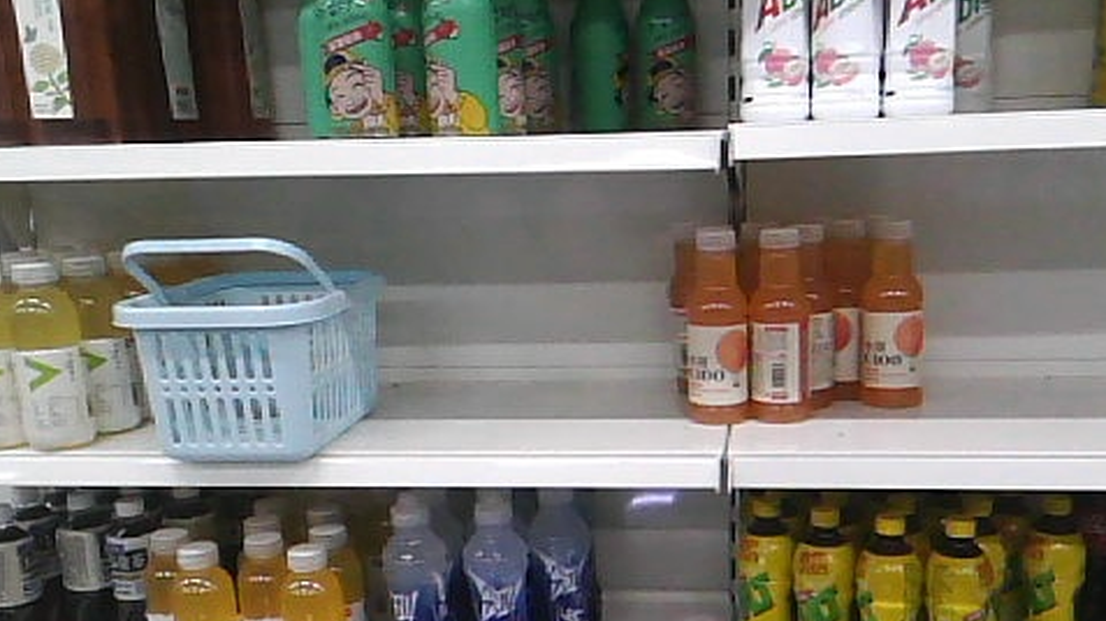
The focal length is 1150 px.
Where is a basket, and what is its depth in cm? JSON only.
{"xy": [253, 348], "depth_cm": 105.3}
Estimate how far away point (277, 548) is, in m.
1.231
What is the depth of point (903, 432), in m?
1.133
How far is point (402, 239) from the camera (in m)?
1.404
